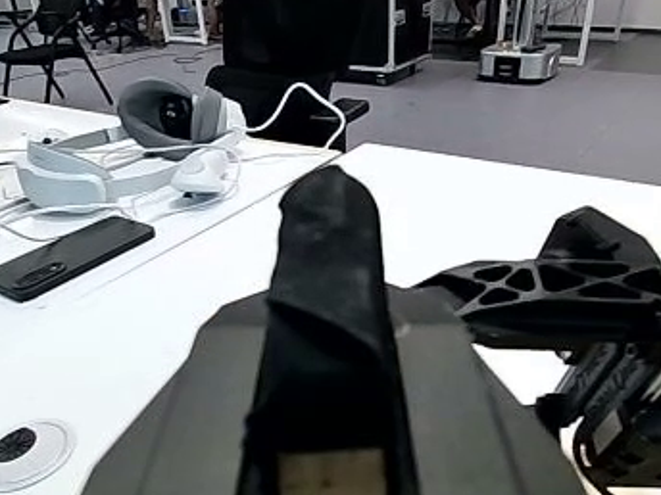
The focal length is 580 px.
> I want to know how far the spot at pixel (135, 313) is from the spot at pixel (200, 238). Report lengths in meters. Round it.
Approx. 0.14 metres
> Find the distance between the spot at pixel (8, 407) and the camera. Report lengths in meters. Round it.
Approx. 0.40 metres
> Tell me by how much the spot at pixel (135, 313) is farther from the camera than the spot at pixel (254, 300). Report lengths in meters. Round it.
Approx. 0.42 metres
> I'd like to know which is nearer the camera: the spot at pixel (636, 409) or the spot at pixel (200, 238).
The spot at pixel (636, 409)
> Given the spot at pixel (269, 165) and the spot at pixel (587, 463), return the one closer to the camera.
The spot at pixel (587, 463)
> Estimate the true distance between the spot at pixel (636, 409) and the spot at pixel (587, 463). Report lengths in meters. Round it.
Approx. 0.03 metres
